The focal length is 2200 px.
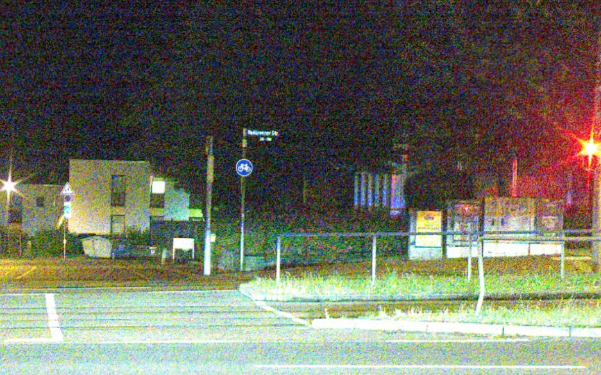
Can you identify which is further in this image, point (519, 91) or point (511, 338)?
point (519, 91)

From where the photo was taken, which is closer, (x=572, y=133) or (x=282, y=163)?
(x=572, y=133)

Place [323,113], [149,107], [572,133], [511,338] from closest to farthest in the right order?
1. [511,338]
2. [572,133]
3. [323,113]
4. [149,107]

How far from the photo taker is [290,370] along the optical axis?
65.9 feet

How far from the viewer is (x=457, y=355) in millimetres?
21559

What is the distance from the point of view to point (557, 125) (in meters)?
51.9

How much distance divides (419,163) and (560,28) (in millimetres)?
11069

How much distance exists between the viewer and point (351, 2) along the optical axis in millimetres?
59475

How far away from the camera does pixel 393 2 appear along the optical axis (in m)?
60.3

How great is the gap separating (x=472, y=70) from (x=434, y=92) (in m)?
4.88

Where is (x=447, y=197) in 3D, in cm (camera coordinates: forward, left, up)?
(6171, -408, -28)

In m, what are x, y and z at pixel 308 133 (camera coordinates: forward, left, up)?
(58.20, -0.22, 1.42)

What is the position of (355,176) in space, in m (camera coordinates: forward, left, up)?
(71.57, -1.77, 0.35)

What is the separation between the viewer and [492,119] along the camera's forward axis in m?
52.0

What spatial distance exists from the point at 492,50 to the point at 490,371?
3158 centimetres

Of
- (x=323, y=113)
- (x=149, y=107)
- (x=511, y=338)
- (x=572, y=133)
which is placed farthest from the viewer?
(x=149, y=107)

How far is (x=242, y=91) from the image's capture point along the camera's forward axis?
58.8m

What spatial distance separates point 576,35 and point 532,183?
1119 centimetres

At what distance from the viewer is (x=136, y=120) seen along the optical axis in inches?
3114

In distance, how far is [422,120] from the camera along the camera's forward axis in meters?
63.5

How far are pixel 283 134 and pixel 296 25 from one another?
15.6ft

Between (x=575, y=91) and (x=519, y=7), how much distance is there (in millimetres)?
4205

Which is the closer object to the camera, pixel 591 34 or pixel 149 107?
pixel 591 34
